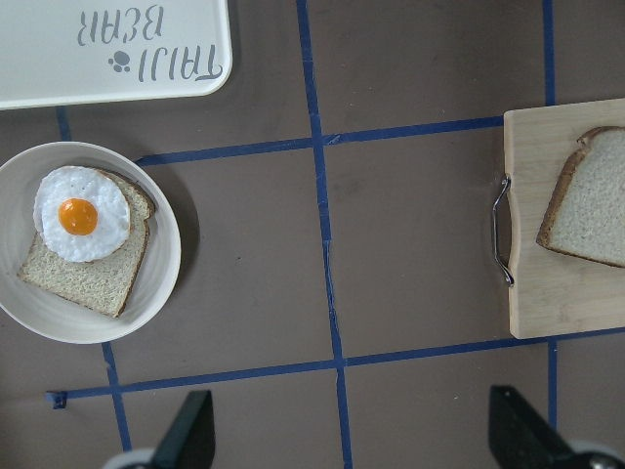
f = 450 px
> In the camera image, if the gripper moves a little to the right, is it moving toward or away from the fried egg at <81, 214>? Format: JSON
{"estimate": "away from"}
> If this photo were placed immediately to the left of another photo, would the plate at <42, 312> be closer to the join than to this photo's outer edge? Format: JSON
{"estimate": "no"}
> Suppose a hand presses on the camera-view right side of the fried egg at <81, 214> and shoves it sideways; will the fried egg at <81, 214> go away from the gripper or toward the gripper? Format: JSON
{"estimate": "away from the gripper"}
